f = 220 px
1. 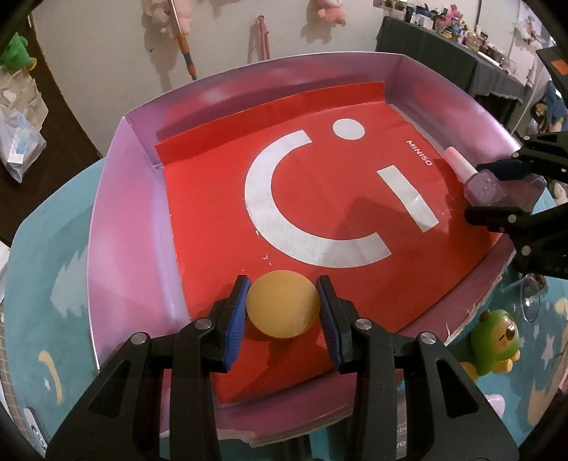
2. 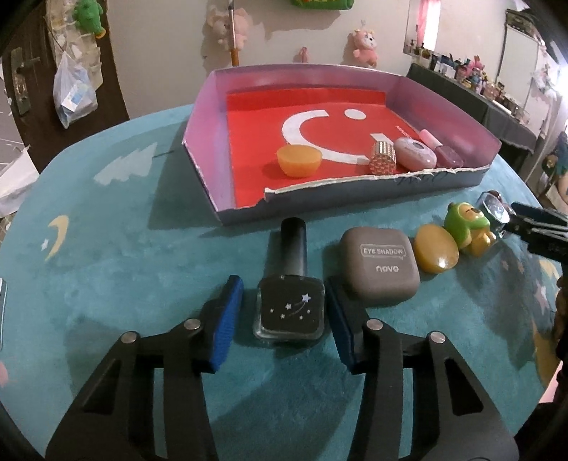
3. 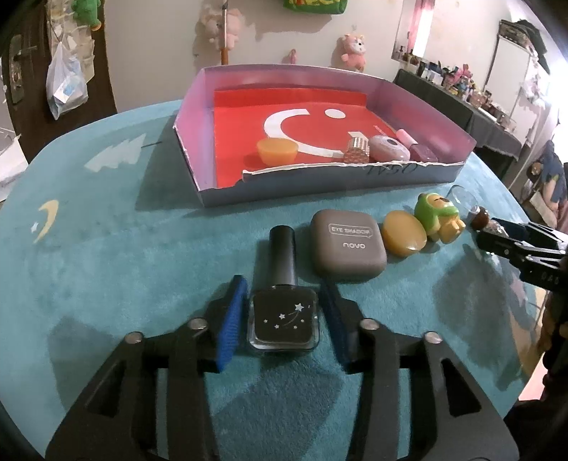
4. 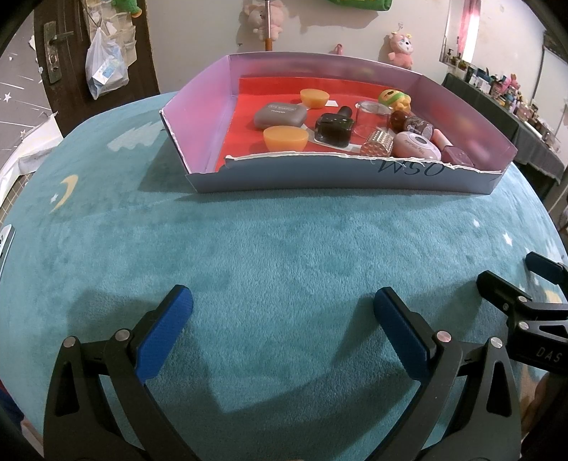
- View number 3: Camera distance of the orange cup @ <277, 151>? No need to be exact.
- 7 inches
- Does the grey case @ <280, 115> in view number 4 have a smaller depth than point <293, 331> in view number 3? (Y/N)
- N
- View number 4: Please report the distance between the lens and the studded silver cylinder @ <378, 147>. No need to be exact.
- 6 inches
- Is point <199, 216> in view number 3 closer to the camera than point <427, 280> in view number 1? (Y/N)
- N
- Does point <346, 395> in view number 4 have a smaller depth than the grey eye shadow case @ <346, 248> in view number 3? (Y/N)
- Y
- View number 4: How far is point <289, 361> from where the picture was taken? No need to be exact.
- 4 inches
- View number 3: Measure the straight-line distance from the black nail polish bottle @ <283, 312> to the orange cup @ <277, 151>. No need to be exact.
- 5 inches
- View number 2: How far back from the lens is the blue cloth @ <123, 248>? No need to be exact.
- 5 inches
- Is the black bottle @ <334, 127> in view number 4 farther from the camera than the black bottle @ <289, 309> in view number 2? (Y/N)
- Y
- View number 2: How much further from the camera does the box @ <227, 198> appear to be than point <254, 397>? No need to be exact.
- 3 inches
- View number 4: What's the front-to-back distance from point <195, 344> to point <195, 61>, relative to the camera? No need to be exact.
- 31 inches
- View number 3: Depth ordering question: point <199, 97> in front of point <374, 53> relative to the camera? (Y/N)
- Y
